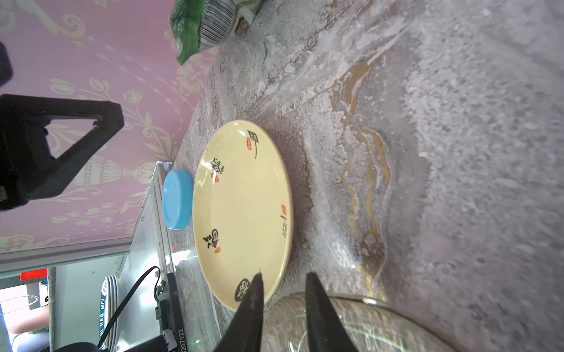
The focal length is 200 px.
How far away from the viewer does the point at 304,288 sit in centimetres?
13.6

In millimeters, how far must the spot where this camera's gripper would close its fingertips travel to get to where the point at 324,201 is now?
55

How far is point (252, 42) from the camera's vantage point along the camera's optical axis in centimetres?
19.8

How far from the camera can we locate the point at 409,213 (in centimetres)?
9.6

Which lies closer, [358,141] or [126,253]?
[358,141]

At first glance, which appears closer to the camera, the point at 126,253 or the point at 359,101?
the point at 359,101

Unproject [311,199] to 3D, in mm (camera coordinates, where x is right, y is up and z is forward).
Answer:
(19, -18, 137)

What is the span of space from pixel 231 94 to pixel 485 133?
208 millimetres

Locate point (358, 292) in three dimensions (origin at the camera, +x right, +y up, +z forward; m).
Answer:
(0.042, -0.063, 0.111)

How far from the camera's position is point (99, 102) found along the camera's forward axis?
5.28 inches

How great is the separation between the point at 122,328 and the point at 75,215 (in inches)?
12.85

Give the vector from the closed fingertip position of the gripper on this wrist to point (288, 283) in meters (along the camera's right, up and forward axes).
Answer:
(0.005, -0.027, 0.052)

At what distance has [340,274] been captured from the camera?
119 millimetres

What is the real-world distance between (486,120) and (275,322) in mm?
172

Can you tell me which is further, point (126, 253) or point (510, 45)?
point (126, 253)

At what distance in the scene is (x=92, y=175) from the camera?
0.374 meters

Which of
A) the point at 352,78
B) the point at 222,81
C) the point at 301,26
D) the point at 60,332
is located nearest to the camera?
the point at 352,78

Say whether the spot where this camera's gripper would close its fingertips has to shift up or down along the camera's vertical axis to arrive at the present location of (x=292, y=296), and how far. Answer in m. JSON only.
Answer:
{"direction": "down", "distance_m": 0.034}

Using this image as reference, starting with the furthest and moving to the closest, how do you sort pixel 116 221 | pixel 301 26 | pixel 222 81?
pixel 116 221 → pixel 222 81 → pixel 301 26

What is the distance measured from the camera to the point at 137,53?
0.276 meters

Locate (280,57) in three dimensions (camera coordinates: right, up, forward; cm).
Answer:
(-0.3, 9.1, 16.8)

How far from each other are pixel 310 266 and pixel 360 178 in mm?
65

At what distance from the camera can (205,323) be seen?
233 mm

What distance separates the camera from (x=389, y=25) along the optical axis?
0.108 metres

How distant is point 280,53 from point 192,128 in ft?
0.596

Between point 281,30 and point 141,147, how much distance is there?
0.348 m

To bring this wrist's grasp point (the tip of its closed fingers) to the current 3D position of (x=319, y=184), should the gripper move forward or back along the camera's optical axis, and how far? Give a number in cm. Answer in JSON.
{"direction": "forward", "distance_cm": 3.9}
